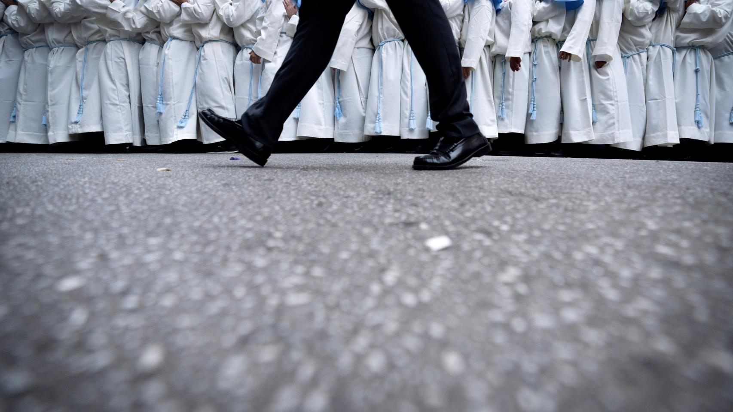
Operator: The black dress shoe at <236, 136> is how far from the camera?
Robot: 62 in
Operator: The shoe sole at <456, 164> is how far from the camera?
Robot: 61 in
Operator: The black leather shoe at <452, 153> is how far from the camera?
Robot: 61 in
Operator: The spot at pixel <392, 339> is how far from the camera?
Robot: 22 in
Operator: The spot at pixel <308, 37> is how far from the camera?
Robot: 59 in
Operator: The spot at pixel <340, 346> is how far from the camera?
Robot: 22 in
